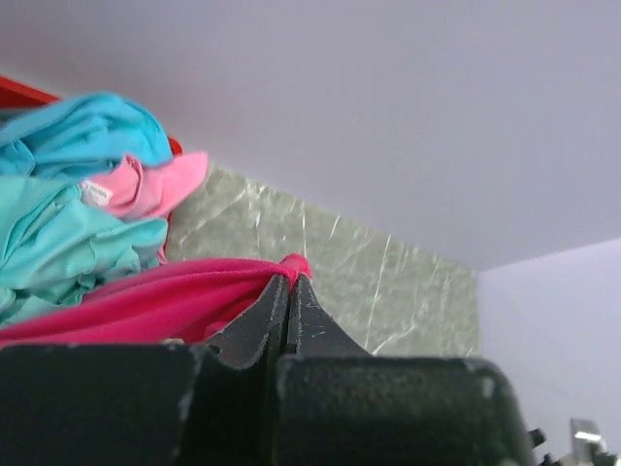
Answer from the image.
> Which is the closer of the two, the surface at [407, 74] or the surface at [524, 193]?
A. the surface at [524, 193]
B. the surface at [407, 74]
B
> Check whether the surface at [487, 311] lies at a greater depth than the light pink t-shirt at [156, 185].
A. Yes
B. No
A
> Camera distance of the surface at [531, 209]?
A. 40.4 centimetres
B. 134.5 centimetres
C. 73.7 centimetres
C
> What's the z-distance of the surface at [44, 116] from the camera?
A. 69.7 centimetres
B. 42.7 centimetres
B
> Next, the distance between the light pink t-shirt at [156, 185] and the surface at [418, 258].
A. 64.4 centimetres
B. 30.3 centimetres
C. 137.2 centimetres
A
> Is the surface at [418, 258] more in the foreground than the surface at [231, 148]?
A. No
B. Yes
A
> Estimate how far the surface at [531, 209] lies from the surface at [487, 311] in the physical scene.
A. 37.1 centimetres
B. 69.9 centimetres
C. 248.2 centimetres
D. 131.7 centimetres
A
